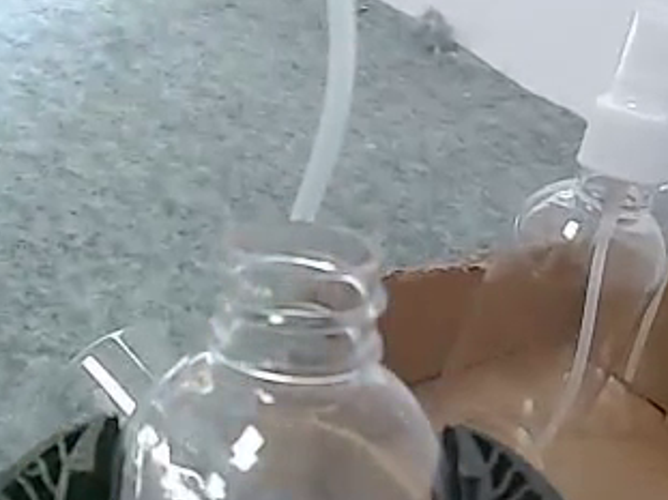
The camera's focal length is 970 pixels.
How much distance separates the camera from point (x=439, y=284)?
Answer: 317 mm
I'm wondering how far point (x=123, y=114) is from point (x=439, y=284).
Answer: 166 mm
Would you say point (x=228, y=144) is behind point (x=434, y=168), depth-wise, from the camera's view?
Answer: no
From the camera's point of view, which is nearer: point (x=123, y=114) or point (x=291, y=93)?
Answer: point (x=123, y=114)
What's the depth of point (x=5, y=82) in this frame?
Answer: 403 mm
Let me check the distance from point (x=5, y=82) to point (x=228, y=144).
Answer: 98 mm
